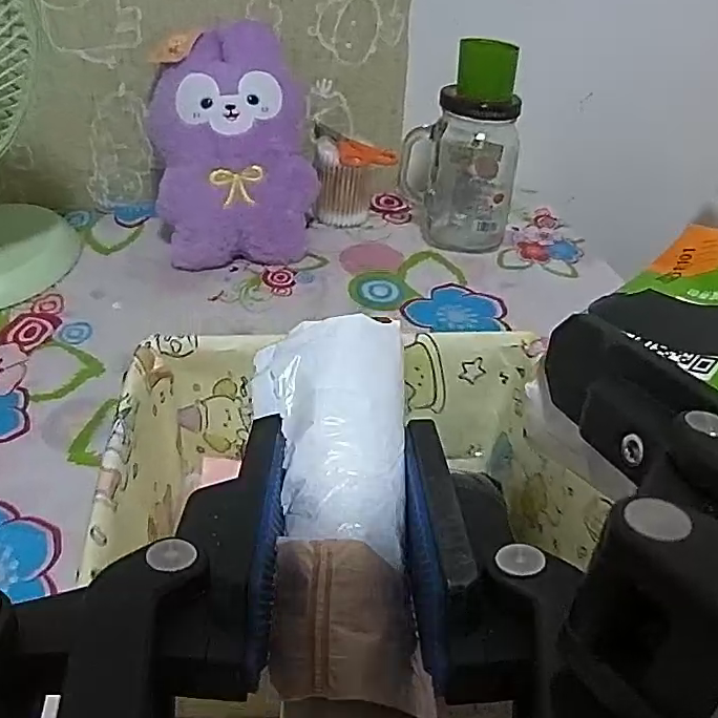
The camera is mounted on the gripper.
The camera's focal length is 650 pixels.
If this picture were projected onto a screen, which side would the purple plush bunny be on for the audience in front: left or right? left
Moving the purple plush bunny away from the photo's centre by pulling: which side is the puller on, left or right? left
